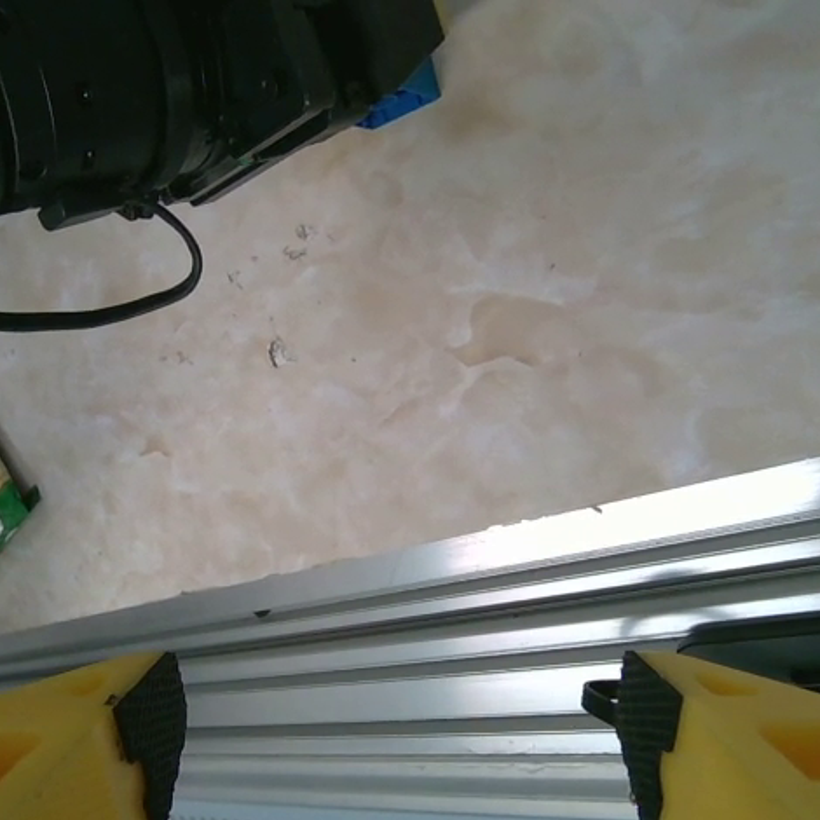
- the near-edge rail located at x=538, y=585 lateral side relative to the gripper: right
- fingers to the near-edge rail located at x=538, y=585 forward along the tool axis: 154 mm
